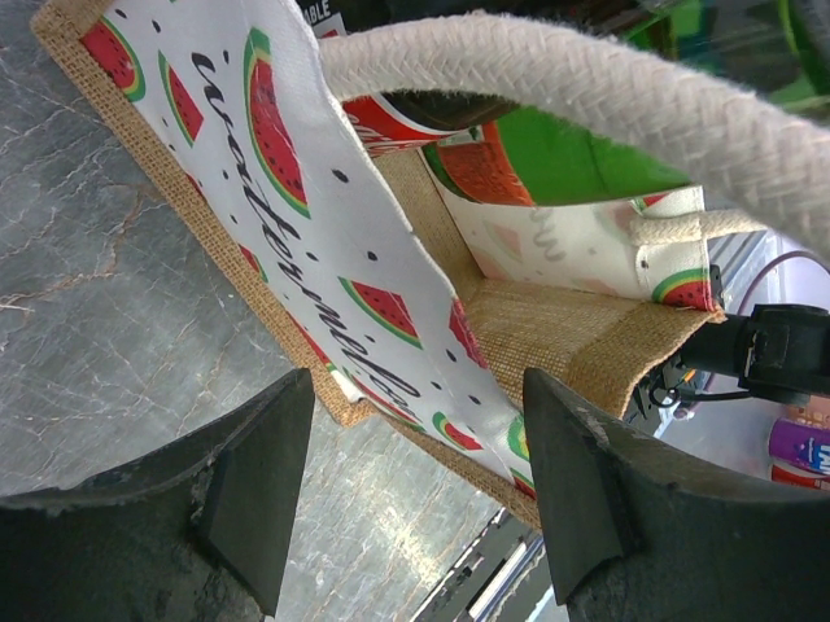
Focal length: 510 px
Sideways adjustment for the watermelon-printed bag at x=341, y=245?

Left 0.8 in.

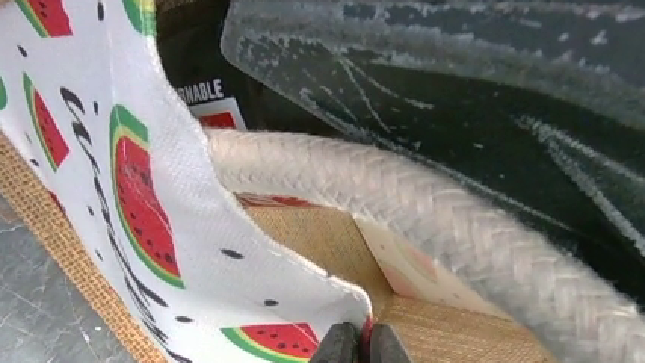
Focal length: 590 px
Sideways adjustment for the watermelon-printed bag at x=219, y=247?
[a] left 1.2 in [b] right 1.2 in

a

